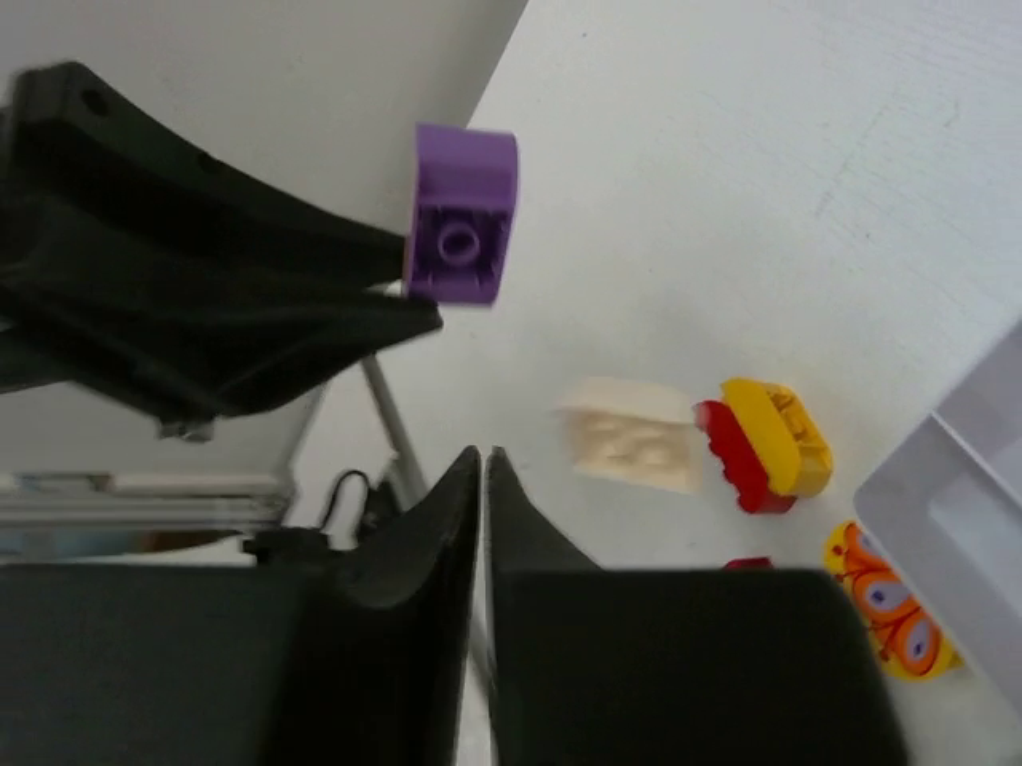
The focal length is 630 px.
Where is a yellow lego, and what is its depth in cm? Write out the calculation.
Location: (786, 439)
Endpoints: (753, 381), (814, 495)
Span in the image = √((814 - 753)² + (495 - 381)²) = 129 px
Actual span ≈ 6.1 cm
Distance from the camera = focal length × actual span / span in the image = 630 × 6.1 / 129 = 29.8 cm
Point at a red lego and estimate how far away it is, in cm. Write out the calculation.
Location: (714, 418)
Endpoints: (696, 406), (775, 512)
Span in the image = √((775 - 696)² + (512 - 406)²) = 132 px
Actual span ≈ 6.5 cm
Distance from the camera = focal length × actual span / span in the image = 630 × 6.5 / 132 = 31.0 cm
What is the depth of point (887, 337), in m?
0.29
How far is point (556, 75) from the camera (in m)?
0.51
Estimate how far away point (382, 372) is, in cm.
69.7
